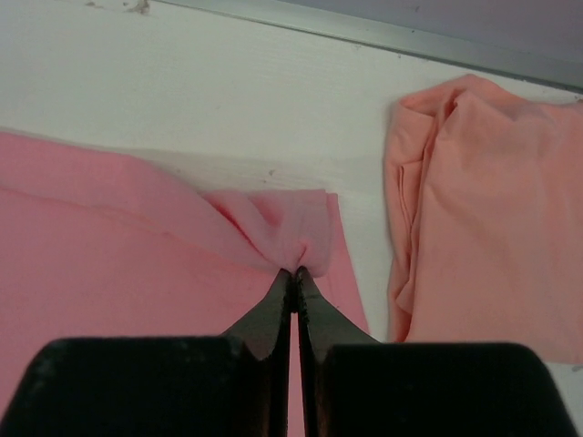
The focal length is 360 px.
Depth to the surface at x=134, y=245, please.
Options: 0.43 m | 0.27 m
Answer:
0.27 m
Taking 0.63 m as the threshold, is the surface at x=176, y=259 beyond it from the camera?
Options: No | Yes
Answer:
No
0.1 m — is the surface at x=179, y=35 closer than that to the camera?
Options: No | Yes
Answer:
No
What distance is the surface at x=10, y=269 from the camera at?
Options: 0.26 m | 0.46 m
Answer:
0.26 m
Let me know the depth of the surface at x=94, y=238.
Options: 0.15 m | 0.26 m | 0.46 m | 0.09 m
Answer:
0.26 m
The surface at x=38, y=47 is less than 0.5 m from camera, true?
Options: No | Yes
Answer:
Yes
What is the distance between the camera and the surface at x=364, y=174?
Options: 0.65 m | 1.42 m | 0.30 m
Answer:
0.30 m
How much is the distance from the surface at x=94, y=238 to the surface at x=176, y=259?
Options: 0.02 m | 0.06 m | 0.04 m | 0.10 m
Answer:
0.06 m
